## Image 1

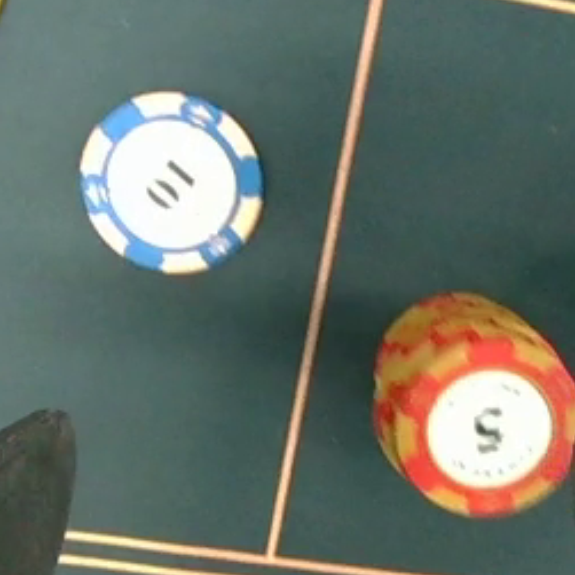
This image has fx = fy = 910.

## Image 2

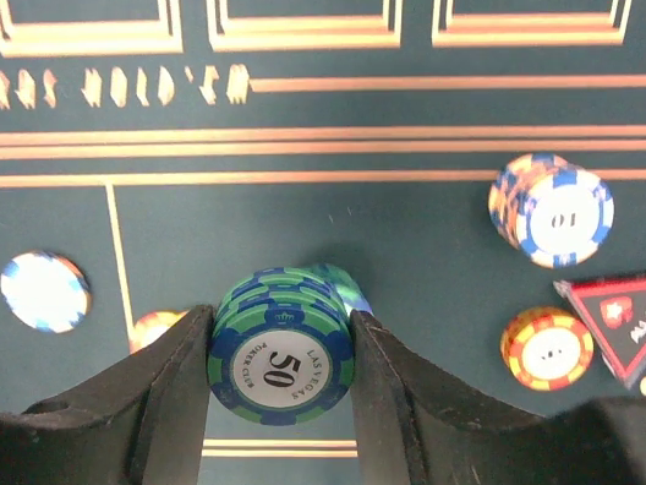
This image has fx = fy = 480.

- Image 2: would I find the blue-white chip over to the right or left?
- Left
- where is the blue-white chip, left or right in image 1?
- Left
